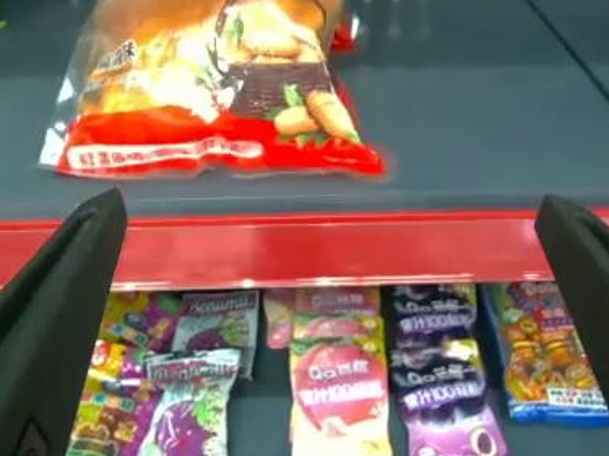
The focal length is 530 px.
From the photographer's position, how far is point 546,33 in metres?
0.424

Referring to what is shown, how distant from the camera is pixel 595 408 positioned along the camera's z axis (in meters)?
0.614

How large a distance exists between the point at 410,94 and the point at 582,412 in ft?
1.521

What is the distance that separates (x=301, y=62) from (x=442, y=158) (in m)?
0.097

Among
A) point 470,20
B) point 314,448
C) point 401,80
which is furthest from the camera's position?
point 314,448

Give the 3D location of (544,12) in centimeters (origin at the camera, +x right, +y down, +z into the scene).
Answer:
(19.6, -17.7, 45.0)

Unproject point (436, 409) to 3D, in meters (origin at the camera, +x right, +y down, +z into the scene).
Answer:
(0.151, 0.211, 0.623)

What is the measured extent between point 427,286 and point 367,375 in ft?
0.566

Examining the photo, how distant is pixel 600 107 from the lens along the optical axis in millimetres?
349

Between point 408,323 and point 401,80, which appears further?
point 408,323

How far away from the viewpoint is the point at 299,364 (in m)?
0.634

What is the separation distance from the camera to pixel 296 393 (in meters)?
0.623

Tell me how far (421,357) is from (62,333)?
2.057 ft

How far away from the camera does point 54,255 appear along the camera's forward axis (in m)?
0.099

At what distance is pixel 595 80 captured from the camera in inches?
14.88

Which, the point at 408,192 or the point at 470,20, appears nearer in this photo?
the point at 408,192

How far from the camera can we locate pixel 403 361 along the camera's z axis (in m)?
0.669

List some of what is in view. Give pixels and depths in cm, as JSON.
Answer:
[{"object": "red snack bag", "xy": [215, 64], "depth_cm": 27.9}]
